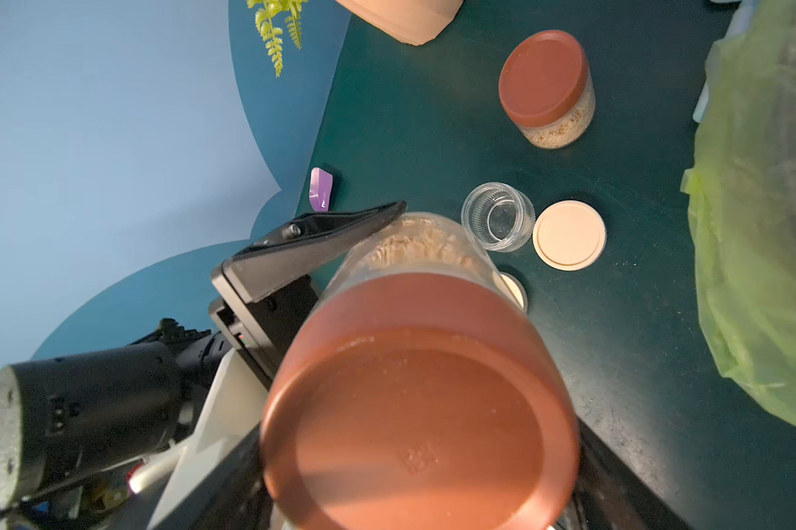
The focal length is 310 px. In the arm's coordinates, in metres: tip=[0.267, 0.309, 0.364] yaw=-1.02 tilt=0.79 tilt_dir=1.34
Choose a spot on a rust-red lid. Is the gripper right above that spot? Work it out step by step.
Rust-red lid: at (421, 448)
Going straight down, the gripper lands at: (410, 435)
Gap right in the picture ≈ 0.014 m
Gap up in the picture ≈ 0.006 m (measured parallel to the ground, though from here the point appears below the landing spot)
Picture right, in the arm's axes = (cos(yaw), sin(yaw)) = (cos(-1.02), sin(-1.02)) = (0.523, -0.852)
Picture up, in the arm's axes = (-sin(yaw), cos(yaw)) = (0.852, 0.523)
Move = gap right × picture right + gap up × picture up = 0.014 × (0.523, -0.852) + 0.006 × (0.852, 0.523) = (0.012, -0.009) m
Target = tip + move = (0.267, 0.309) + (0.012, -0.009) = (0.279, 0.300) m
Distance to move = √(0.012² + (-0.009)²) = 0.015 m
Lined up (within 0.02 m)? 0.015 < 0.02, so yes
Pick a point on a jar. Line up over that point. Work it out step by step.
Jar: at (547, 95)
Going straight down, the gripper lands at: (410, 435)
Gap right in the picture ≈ -0.005 m (measured parallel to the ground, though from here the point appears right of the landing spot)
Gap up in the picture ≈ 0.210 m
Picture right, in the arm's axes = (cos(yaw), sin(yaw)) = (cos(-1.02), sin(-1.02)) = (0.523, -0.852)
Picture up, in the arm's axes = (-sin(yaw), cos(yaw)) = (0.852, 0.523)
Move = gap right × picture right + gap up × picture up = -0.005 × (0.523, -0.852) + 0.210 × (0.852, 0.523) = (0.176, 0.114) m
Target = tip + move = (0.267, 0.309) + (0.176, 0.114) = (0.443, 0.423) m
Distance to move = √(0.176² + 0.114²) = 0.210 m
Lined up already (within 0.02 m)? 0.210 ≥ 0.02, so no
